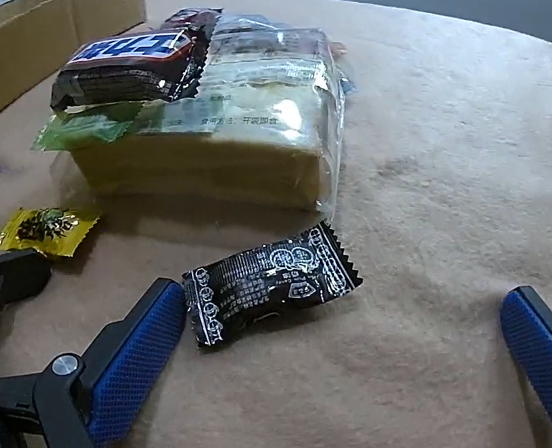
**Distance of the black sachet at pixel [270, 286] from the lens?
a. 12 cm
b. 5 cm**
a

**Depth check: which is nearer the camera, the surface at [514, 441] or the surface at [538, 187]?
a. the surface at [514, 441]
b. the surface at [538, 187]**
a

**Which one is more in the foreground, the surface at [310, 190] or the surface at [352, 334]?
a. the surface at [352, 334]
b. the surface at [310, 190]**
a

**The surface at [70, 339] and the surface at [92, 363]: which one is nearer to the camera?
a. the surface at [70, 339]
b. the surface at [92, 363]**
b

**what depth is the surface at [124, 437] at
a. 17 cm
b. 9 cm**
b

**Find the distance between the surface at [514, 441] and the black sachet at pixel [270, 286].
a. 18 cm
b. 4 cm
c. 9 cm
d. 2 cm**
c

